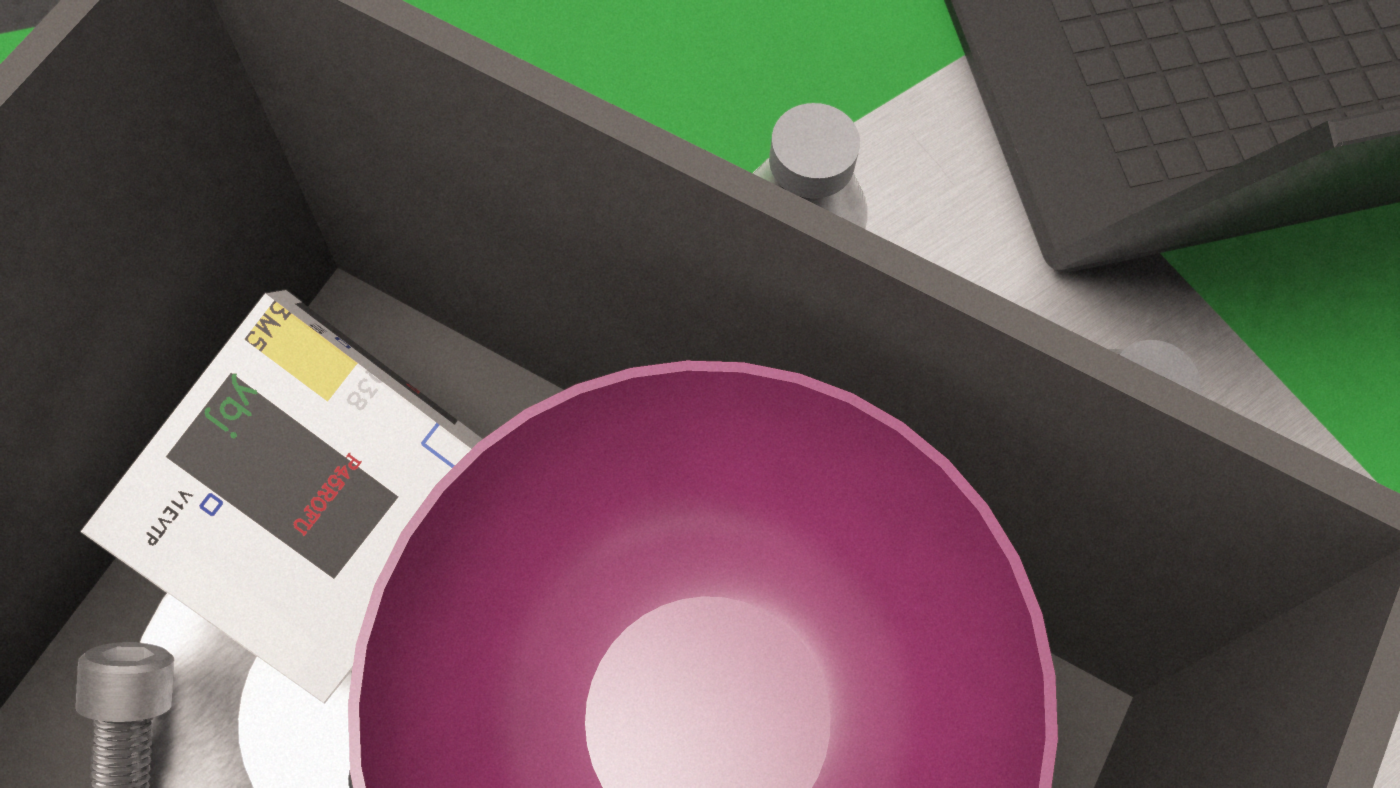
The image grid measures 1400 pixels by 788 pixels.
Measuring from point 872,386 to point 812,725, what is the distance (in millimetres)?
105

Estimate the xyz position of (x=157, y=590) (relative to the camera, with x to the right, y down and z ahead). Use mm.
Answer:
(-217, 79, 538)

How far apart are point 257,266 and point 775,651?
0.875 ft

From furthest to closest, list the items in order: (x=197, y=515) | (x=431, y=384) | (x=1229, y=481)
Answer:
(x=431, y=384), (x=197, y=515), (x=1229, y=481)

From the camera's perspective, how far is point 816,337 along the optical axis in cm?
41.0

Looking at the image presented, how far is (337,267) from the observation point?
1.956 feet

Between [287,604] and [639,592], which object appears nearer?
[639,592]

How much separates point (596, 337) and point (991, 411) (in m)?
0.170

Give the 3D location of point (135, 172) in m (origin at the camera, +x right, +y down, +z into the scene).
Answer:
(-0.183, -0.072, 0.437)

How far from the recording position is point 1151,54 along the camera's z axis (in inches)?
25.30

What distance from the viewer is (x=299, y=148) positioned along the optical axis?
500 mm

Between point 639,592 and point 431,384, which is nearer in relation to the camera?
point 639,592

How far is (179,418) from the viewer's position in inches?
17.85

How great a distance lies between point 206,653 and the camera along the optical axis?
0.518 m

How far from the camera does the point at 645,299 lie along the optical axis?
1.484 feet

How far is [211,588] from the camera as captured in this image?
461mm

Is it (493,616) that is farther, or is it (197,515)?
(197,515)

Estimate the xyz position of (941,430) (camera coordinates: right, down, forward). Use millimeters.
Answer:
(75, 11, 419)

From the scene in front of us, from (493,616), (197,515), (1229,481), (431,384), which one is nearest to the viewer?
(1229,481)

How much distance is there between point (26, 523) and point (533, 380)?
0.202 meters

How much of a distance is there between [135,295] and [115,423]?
0.184ft

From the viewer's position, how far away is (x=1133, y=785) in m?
0.466
